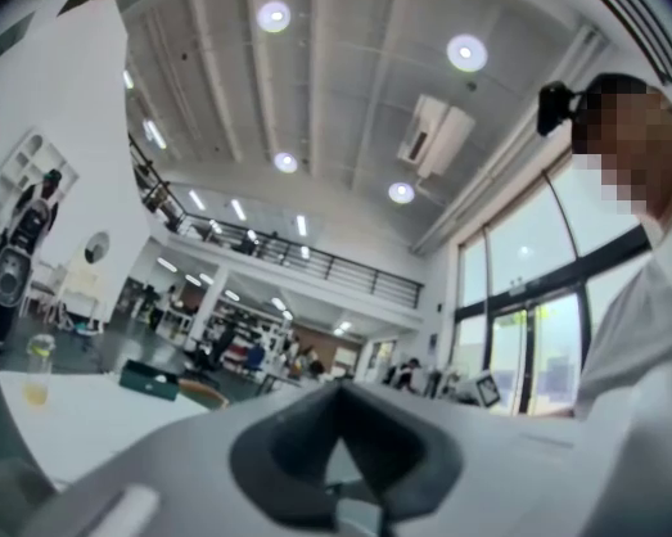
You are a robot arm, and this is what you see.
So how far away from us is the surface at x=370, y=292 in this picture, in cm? 496.1
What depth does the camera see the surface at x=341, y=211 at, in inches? 225.3
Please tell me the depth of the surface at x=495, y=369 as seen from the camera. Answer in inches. 85.6
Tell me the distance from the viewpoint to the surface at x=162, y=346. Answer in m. 3.182
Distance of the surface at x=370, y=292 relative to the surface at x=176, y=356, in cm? 471.4
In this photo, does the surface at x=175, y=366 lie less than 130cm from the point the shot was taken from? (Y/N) N
